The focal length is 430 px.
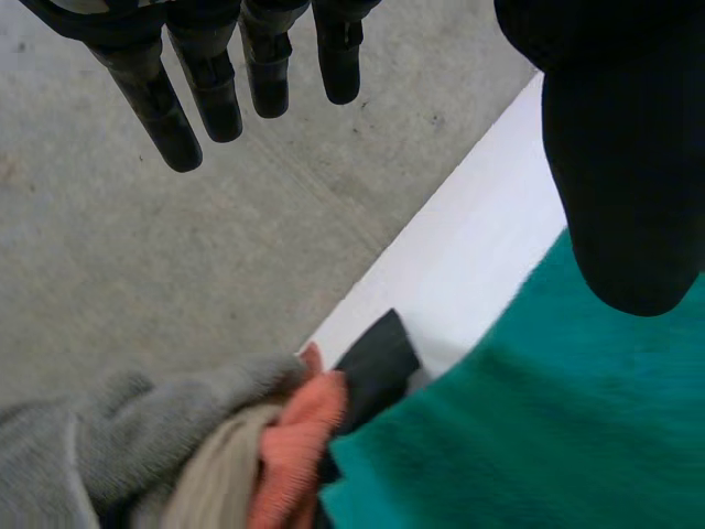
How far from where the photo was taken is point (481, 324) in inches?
12.30

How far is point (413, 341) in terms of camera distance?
36.8 cm

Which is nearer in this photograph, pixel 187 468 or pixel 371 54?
pixel 187 468

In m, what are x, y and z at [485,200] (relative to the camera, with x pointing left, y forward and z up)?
(-0.147, 0.482, 0.076)

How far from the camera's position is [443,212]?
0.566 m

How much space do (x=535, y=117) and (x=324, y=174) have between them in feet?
0.955

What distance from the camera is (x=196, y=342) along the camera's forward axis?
565mm

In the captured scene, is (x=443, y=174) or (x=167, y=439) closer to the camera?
(x=167, y=439)

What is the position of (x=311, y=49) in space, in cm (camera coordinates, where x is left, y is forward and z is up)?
(5.9, 60.1, 30.6)

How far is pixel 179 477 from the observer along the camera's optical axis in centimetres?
25.0

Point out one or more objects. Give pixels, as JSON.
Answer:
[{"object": "green towel", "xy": [551, 440]}]

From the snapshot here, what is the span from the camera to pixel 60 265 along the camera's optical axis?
51.1 centimetres

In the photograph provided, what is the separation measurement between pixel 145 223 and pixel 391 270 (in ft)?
1.034

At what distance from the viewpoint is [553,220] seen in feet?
1.121

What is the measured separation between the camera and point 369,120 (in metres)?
0.633

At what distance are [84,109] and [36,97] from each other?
0.048 metres

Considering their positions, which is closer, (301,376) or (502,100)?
(301,376)

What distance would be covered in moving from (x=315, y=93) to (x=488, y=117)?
11.33 inches
